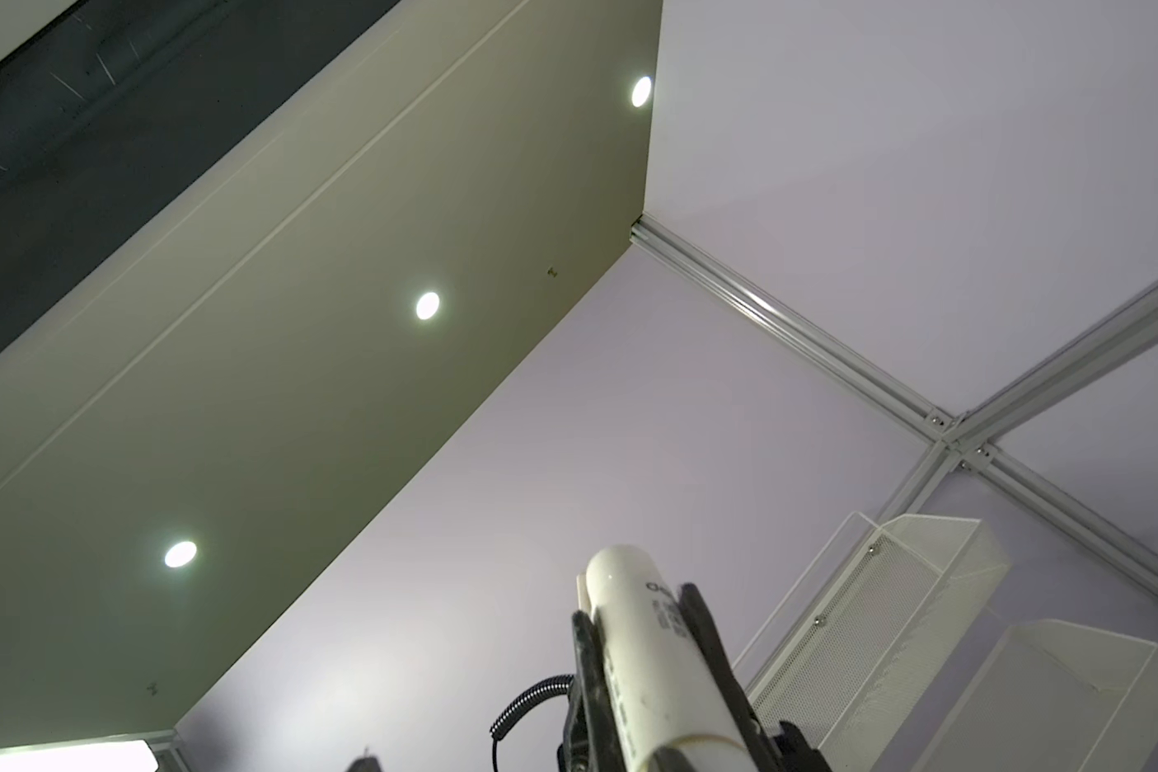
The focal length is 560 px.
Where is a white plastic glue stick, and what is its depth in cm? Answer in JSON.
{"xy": [672, 709], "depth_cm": 11.2}
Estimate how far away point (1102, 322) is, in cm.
52.7
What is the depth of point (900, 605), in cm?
67.4
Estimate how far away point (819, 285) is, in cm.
75.0
